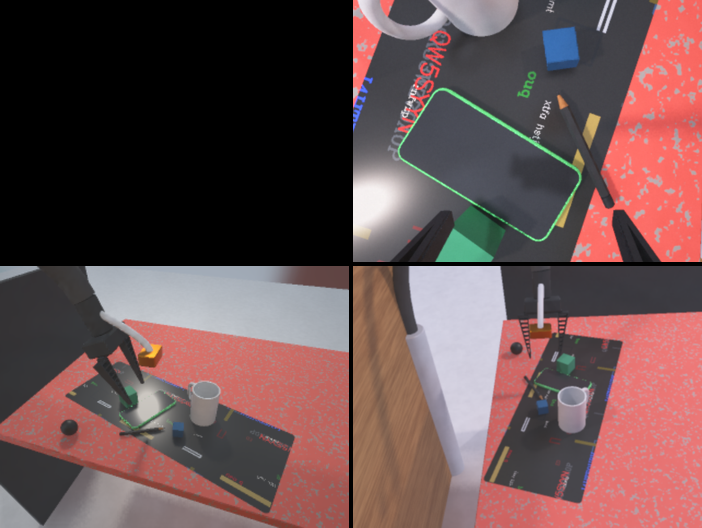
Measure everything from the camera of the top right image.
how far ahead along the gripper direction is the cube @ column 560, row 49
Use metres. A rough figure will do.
about 0.10 metres
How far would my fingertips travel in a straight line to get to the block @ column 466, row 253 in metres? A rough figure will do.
about 0.09 metres
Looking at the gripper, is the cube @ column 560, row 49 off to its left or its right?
right
